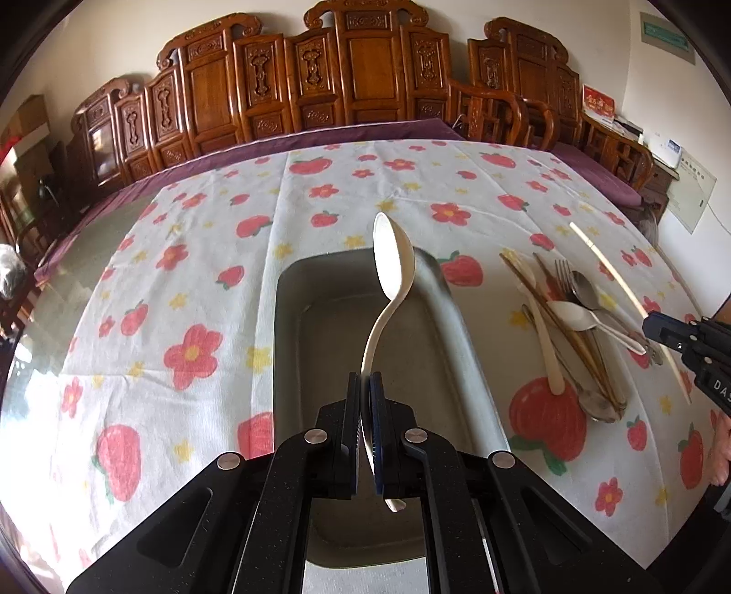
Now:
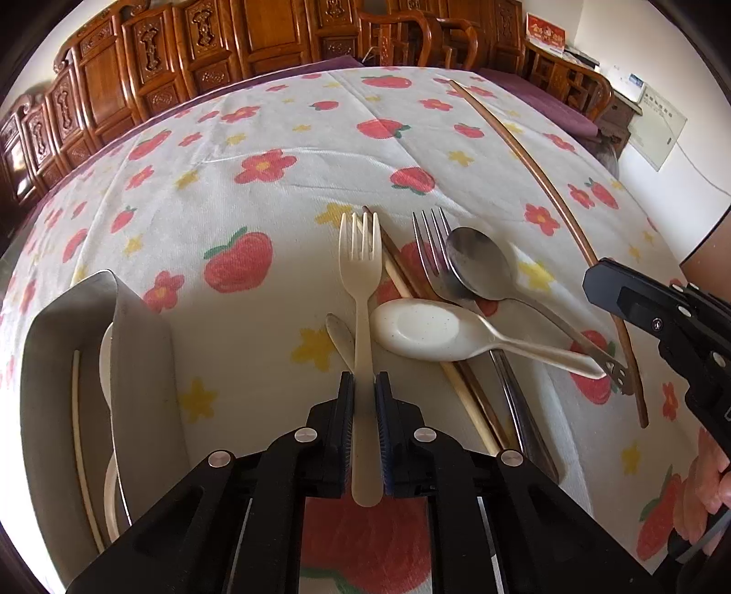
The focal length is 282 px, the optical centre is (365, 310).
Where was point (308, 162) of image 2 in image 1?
[478, 218]
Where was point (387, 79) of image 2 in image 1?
[497, 157]
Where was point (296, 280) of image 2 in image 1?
[500, 286]
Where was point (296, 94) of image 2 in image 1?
[438, 159]
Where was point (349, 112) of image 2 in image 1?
[487, 184]
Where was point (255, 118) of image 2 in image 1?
[417, 172]
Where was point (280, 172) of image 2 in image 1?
[464, 221]
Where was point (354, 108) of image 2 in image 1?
[489, 182]
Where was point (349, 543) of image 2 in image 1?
[548, 422]
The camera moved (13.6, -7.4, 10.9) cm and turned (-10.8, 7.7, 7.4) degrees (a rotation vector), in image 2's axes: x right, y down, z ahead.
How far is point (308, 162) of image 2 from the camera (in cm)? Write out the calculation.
Match in image 1: (478, 218)
Lens distortion: too large to triangulate
Depth: about 21.6 cm
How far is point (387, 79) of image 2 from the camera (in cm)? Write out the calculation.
Match in image 1: (497, 157)
Lens distortion: too large to triangulate
Depth: about 34.1 cm
